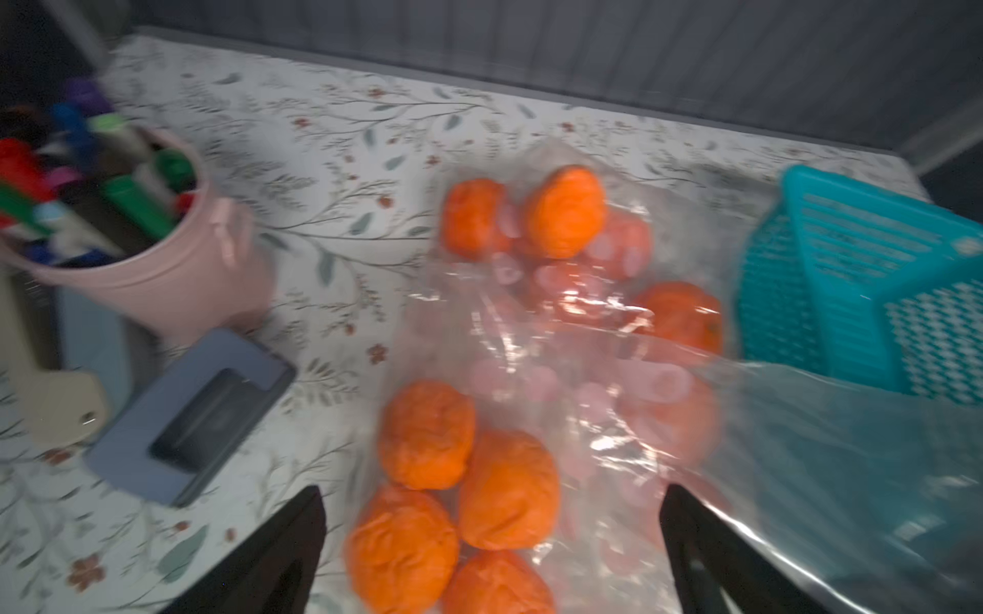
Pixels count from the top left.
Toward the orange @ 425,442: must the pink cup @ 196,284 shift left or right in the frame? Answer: right
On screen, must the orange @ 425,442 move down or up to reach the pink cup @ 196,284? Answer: up
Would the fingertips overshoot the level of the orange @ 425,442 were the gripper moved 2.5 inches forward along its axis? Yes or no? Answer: no
